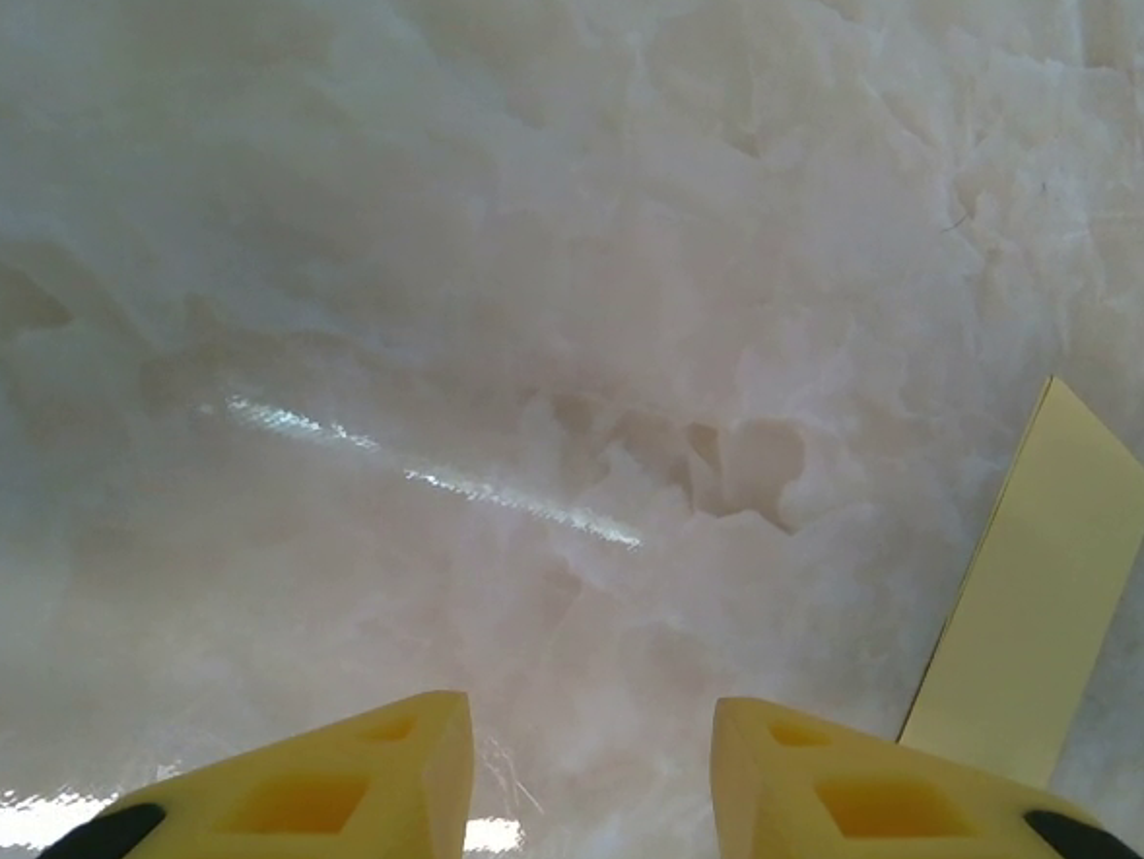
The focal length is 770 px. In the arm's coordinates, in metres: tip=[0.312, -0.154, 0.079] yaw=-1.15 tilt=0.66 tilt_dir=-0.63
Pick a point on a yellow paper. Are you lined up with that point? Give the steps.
Yellow paper: pixel (995, 706)
Spot straight below the gripper: (401, 584)
Offset right in the picture: about 0.207 m
Offset up in the picture: about -0.079 m
Picture right, in the arm's axes = (cos(yaw), sin(yaw)) = (cos(-1.15), sin(-1.15)) = (0.408, -0.913)
Picture up, in the arm's axes = (-sin(yaw), cos(yaw)) = (0.913, 0.408)
Move = offset right * picture right + offset up * picture up = 0.207 * (0.408, -0.913) + (-0.079) * (0.913, 0.408) = (0.012, -0.221) m
Target = tip + move = (0.312, -0.154) + (0.012, -0.221) = (0.324, -0.375) m
Length of the move = sqrt(0.012^2 + (-0.221)^2) = 0.221 m
Lined up (within 0.02 m)? 0.221 >= 0.02, so no
